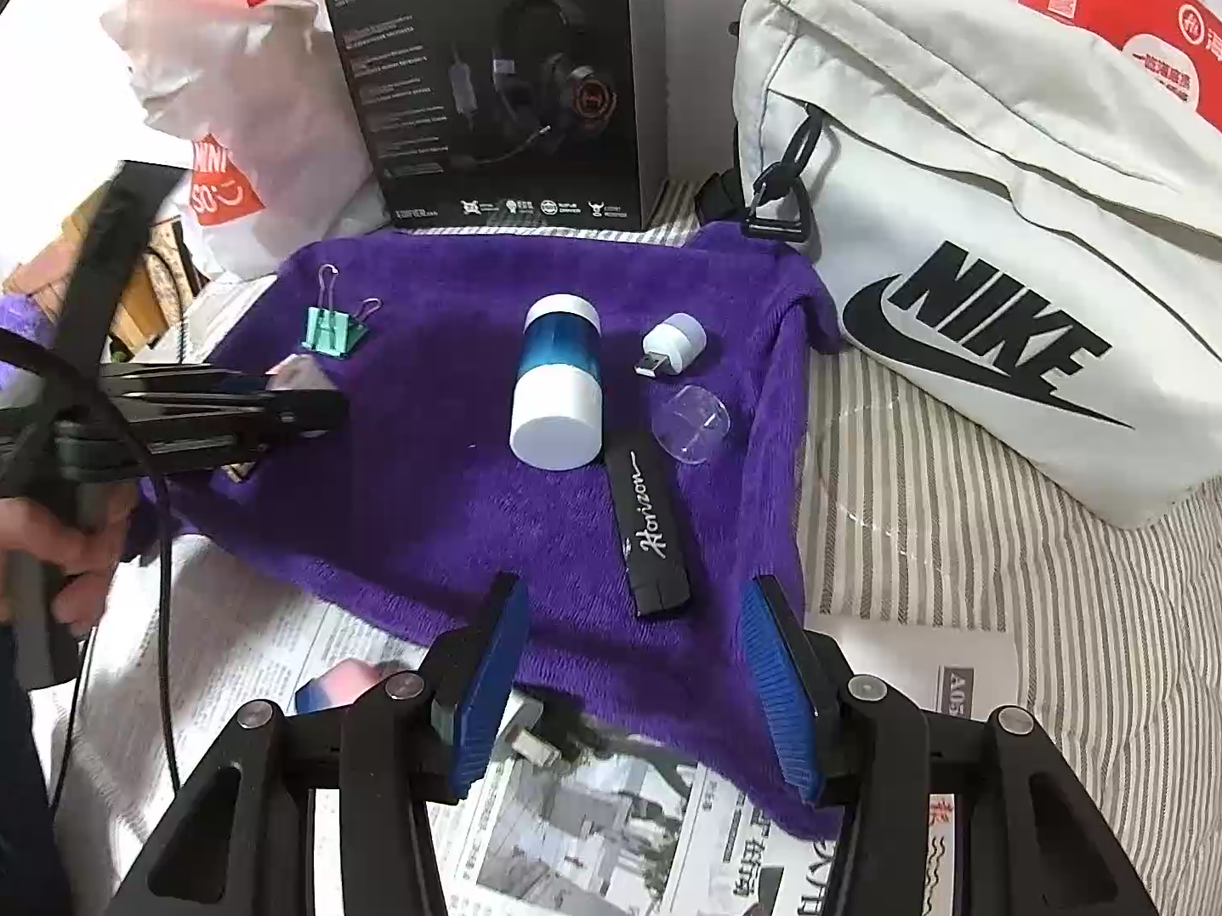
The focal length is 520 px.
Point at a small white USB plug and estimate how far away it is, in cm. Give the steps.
Pixel: (673, 343)
Endpoints: (642, 372), (698, 321)
Size in the image = sqrt((698 - 642)^2 + (372 - 321)^2) = 76 px
Actual size ≈ 3.5 cm
Depth = focal length * actual size / size in the image = 520 * 3.5 / 76 = 23.9 cm
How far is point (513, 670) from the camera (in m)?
0.095
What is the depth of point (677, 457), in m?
0.211
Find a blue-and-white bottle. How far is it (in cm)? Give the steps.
Pixel: (559, 385)
Endpoints: (515, 383), (600, 383)
Size in the image = 600 - 515 = 85 px
Actual size ≈ 3.4 cm
Depth = focal length * actual size / size in the image = 520 * 3.4 / 85 = 20.8 cm
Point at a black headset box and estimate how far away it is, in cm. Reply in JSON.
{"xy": [498, 62], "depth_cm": 24.3}
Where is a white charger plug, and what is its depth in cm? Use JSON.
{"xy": [537, 749], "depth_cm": 13.8}
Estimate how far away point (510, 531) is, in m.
0.199
